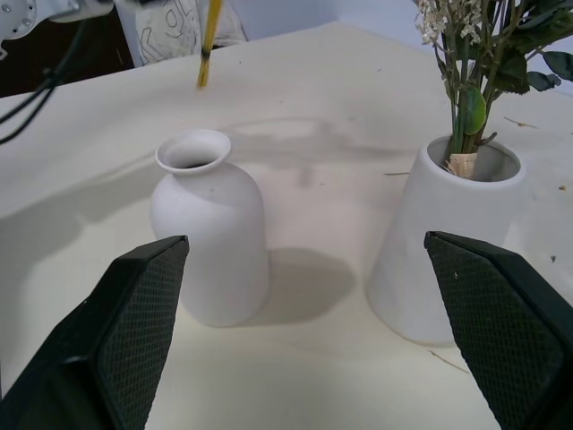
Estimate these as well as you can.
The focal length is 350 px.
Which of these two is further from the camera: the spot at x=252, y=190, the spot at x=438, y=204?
The spot at x=252, y=190
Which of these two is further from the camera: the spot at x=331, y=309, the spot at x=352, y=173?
The spot at x=352, y=173
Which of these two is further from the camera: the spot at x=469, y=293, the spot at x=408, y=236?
The spot at x=408, y=236
